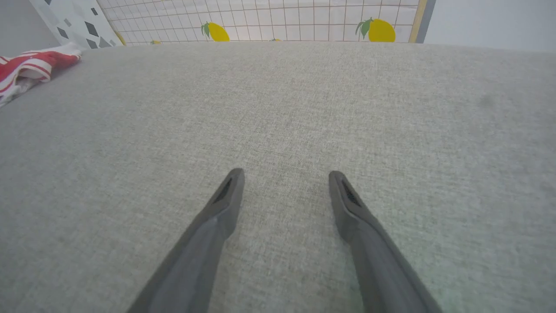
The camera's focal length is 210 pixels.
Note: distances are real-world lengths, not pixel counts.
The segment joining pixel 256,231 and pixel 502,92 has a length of 7.8 inches.
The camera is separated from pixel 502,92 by 5.8 inches.
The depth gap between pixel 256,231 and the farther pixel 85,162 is 1.8 inches.
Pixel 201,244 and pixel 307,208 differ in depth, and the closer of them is pixel 201,244.
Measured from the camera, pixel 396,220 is 3.6 inches away.
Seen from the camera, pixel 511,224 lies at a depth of 3.3 inches.
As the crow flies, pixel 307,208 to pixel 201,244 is 2.0 inches.
